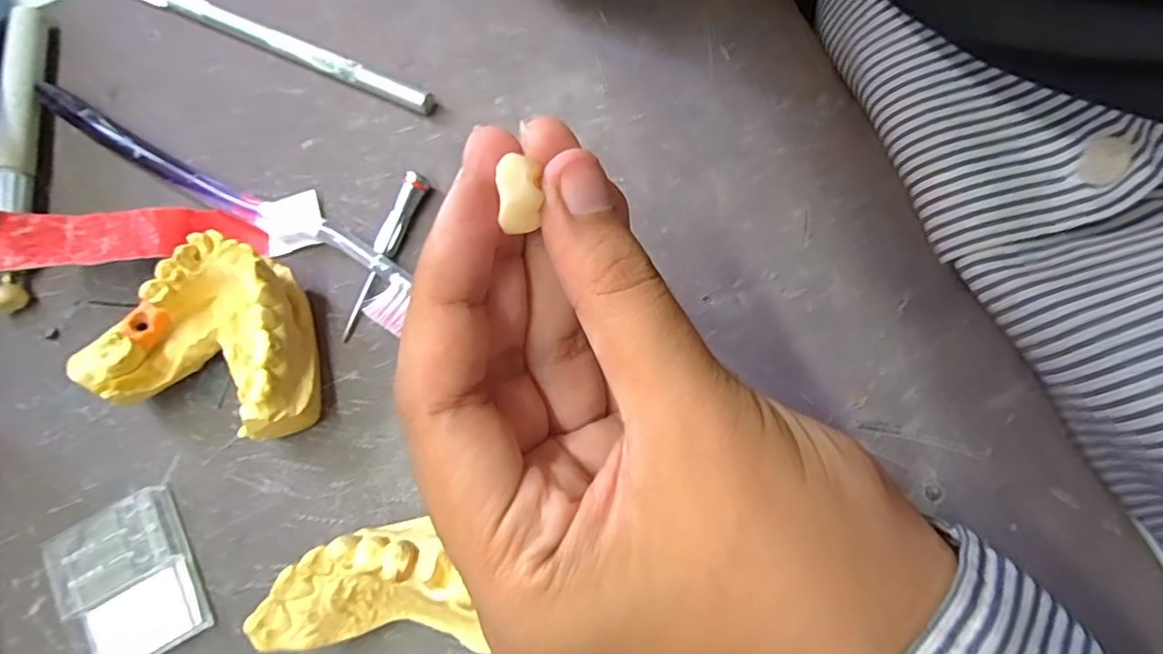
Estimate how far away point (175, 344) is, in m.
0.174
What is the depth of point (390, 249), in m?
0.202
